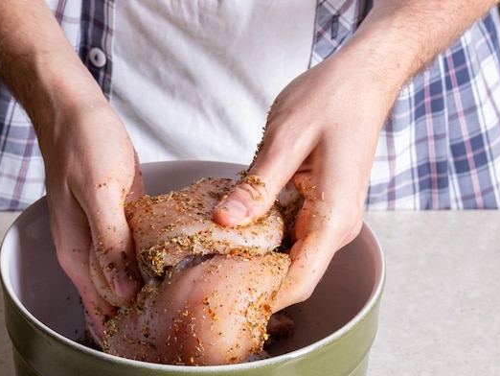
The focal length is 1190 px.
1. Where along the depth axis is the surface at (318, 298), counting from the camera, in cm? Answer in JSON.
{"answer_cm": 90.7}
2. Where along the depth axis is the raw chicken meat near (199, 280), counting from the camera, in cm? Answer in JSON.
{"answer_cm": 75.4}
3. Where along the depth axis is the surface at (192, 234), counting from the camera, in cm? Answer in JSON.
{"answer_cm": 77.3}
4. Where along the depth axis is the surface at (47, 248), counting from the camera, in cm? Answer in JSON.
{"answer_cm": 87.1}
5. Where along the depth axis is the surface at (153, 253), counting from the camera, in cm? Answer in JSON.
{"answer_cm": 76.3}
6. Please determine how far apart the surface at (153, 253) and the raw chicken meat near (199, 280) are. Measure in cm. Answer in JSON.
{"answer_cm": 3.6}
